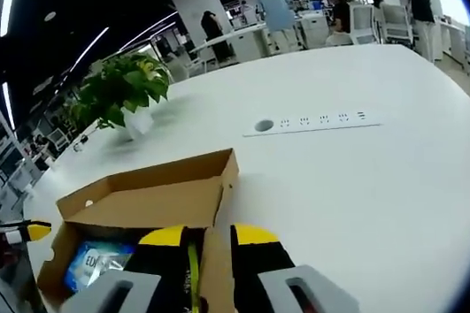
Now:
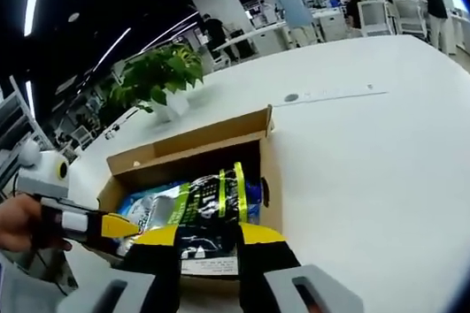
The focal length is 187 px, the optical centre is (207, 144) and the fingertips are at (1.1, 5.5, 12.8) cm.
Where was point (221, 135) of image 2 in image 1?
[175, 177]
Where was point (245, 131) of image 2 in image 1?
[201, 175]
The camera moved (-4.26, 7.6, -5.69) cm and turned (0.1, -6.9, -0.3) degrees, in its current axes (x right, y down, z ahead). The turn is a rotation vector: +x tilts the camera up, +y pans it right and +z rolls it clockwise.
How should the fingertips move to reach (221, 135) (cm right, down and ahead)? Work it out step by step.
Same point in image 1: (175, 177)
Lens distortion: small
With the camera's turn undone = (175, 177) rotated by (-0.1, 6.9, 0.3) degrees = (198, 177)
Disparity in y = 177 - 135 = 42 px
Pixels from centre = 177 - 144 = 33 px
Depth = (focal length * move down - pixels from centre * move ahead) / disparity = (187 * 7.6 - 33 * (-5.69)) / 42 = (1421.2 - (-187.77)) / 42 = 1608.97 / 42 = 38.3 cm
Right of the camera = (x - centre x) * depth / focal length = (221 - 207) * 38.3 / 187 = 2.9 cm
Down from the camera = (y - centre y) * depth / focal length = (135 - 144) * 38.3 / 187 = -1.8 cm
Offset = (right, down, depth) - fingertips = (2.9, -1.8, 38.3) - (1.1, 5.5, 12.8) = (1.8, -7.3, 25.5) cm
Is that point where the fingertips would close? no
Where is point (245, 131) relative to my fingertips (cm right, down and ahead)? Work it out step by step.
Same point in image 1: (201, 175)
Lens distortion: small
With the camera's turn undone = (201, 175) rotated by (-0.1, 6.9, 0.3) degrees = (223, 175)
Disparity in y = 175 - 131 = 44 px
Pixels from centre = 175 - 144 = 31 px
Depth = (focal length * move down - pixels from centre * move ahead) / disparity = (187 * 7.6 - 31 * (-5.69)) / 44 = (1421.2 - (-176.39)) / 44 = 1597.59 / 44 = 36.3 cm
Right of the camera = (x - centre x) * depth / focal length = (245 - 207) * 36.3 / 187 = 7.4 cm
Down from the camera = (y - centre y) * depth / focal length = (131 - 144) * 36.3 / 187 = -2.5 cm
Offset = (right, down, depth) - fingertips = (7.4, -2.5, 36.3) - (1.1, 5.5, 12.8) = (6.3, -8.0, 23.5) cm
Is that point where the fingertips would close? no
